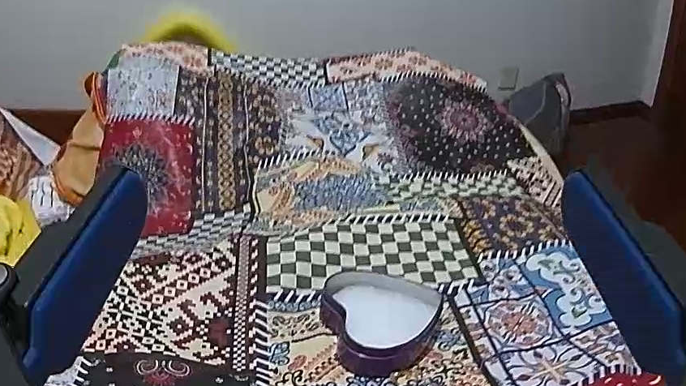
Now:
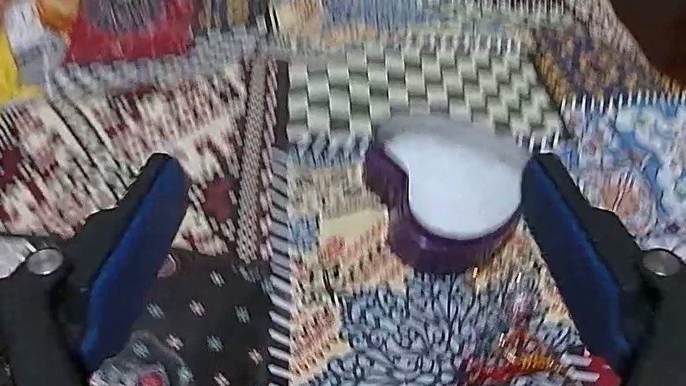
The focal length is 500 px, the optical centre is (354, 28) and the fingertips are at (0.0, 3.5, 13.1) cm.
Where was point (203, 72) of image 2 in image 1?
[203, 246]
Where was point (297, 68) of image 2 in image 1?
[273, 243]
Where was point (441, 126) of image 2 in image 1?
[376, 280]
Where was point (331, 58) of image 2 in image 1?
[297, 236]
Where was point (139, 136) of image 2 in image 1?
[160, 291]
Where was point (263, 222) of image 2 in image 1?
[251, 347]
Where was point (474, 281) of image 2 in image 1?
[397, 380]
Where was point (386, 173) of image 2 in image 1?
[334, 312]
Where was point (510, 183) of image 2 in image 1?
[424, 313]
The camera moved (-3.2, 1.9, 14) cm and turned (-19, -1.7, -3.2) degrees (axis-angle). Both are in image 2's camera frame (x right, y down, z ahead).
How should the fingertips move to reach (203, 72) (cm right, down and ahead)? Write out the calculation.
In image 1: (203, 246)
Lens distortion: too large to triangulate
Depth by eye ≈ 35.2 cm
Right of the camera ≈ -11.0 cm
Down from the camera ≈ 3.2 cm
Offset = (right, down, depth) - fingertips = (-11.0, 3.2, 35.2) - (0.0, 3.5, 13.1) = (-11.0, -0.3, 22.1) cm
Would closing now pinch that exact spot? no
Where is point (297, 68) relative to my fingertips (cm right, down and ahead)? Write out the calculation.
In image 1: (273, 243)
Lens distortion: too large to triangulate
Depth by eye ≈ 36.1 cm
Right of the camera = (x - centre x) * depth / focal length = (297 - 354) * 36.1 / 500 = -4.1 cm
Down from the camera = (y - centre y) * depth / focal length = (68 - 28) * 36.1 / 500 = 2.9 cm
Offset = (right, down, depth) - fingertips = (-4.1, 2.9, 36.1) - (0.0, 3.5, 13.1) = (-4.1, -0.6, 23.0) cm
Would closing now pinch that exact spot? no
